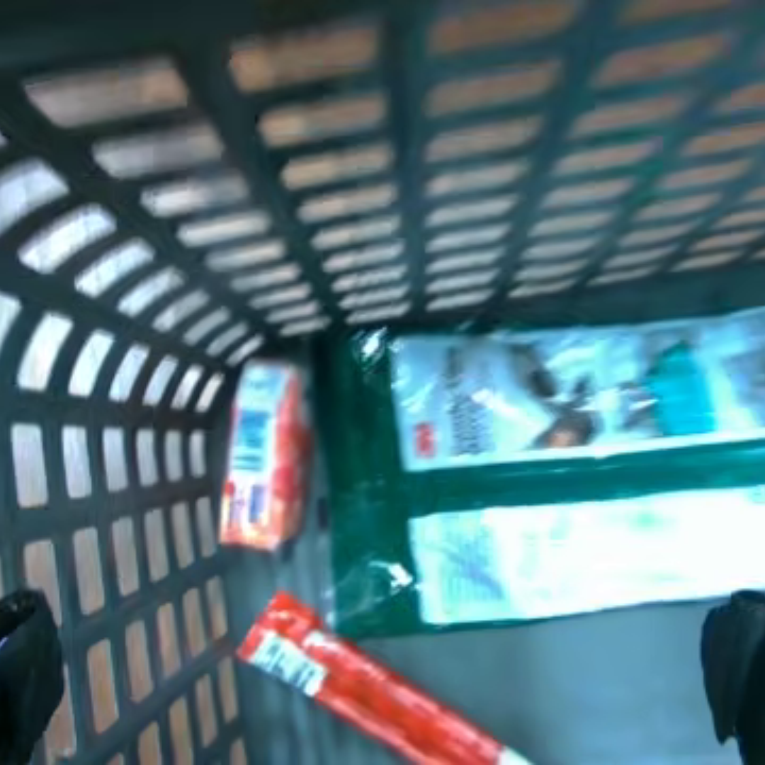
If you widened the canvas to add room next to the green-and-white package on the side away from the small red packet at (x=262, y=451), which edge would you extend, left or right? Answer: Right
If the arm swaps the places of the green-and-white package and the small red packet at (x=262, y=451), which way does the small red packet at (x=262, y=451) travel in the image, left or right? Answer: Right
